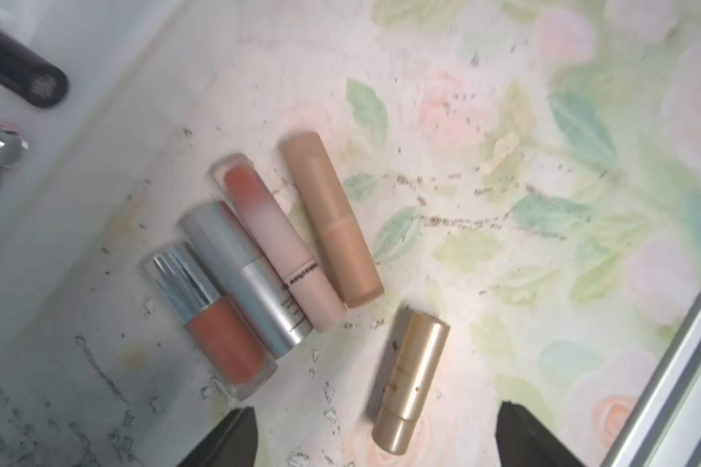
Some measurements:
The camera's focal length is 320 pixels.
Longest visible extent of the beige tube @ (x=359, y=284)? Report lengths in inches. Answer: 3.3
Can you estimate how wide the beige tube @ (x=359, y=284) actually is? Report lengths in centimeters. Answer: 2.0
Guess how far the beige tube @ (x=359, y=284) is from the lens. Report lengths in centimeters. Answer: 15.3
